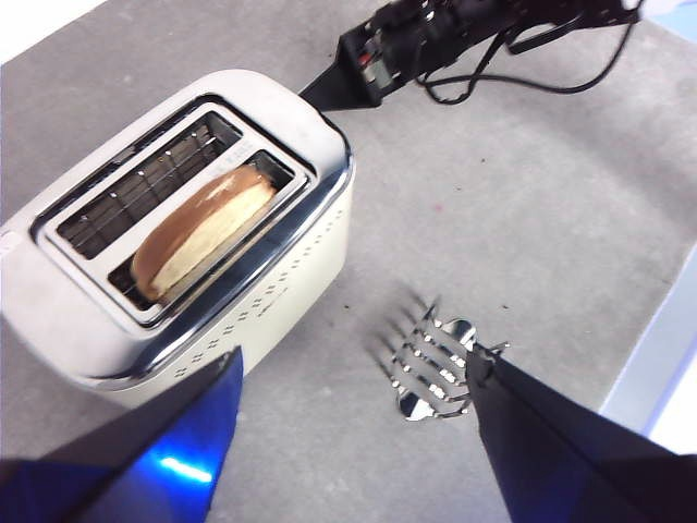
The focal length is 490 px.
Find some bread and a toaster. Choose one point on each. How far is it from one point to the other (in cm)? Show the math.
Bread: pixel (229, 201), depth ≈ 29.6 cm
Toaster: pixel (73, 304), depth ≈ 31.3 cm
Gap in the image plane ≈ 12.0 cm
Depth gap = 31.3 − 29.6 = 1.7 cm
Straight-line distance = √(gap in the image plane² + depth gap²) = √(12.0² + 1.7²) = 12.1 cm
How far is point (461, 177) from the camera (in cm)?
58.4
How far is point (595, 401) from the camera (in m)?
0.48
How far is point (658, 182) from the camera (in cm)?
59.0
